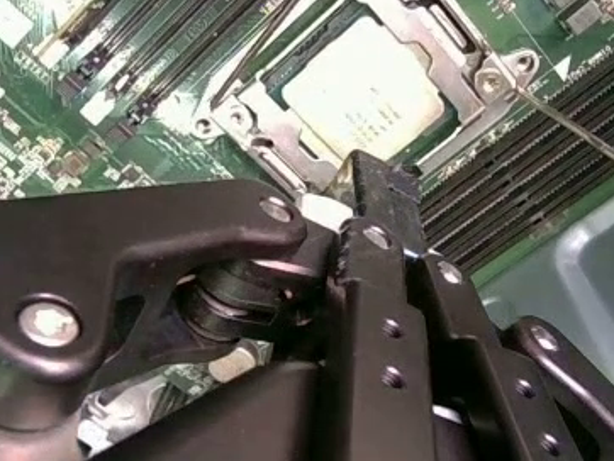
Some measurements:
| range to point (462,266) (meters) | 0.254 |
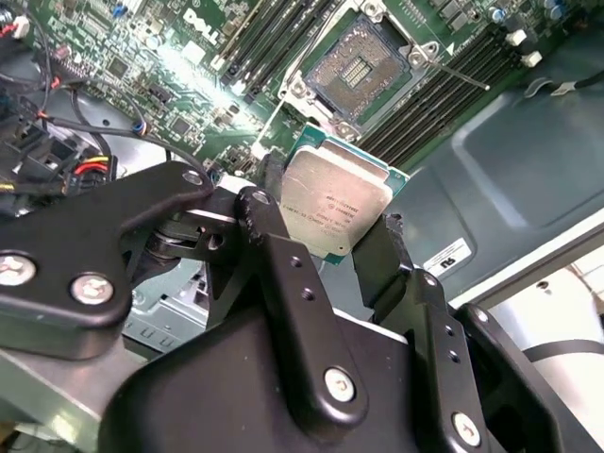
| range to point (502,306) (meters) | 0.372 |
